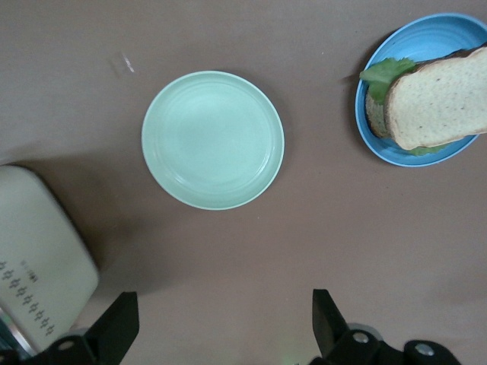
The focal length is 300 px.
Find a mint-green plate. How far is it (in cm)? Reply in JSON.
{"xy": [214, 140], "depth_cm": 42.6}
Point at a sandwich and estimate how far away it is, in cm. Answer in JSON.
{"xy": [440, 99], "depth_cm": 36.2}
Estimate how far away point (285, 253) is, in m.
0.51
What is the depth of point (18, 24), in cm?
37.5
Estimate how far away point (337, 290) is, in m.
0.54
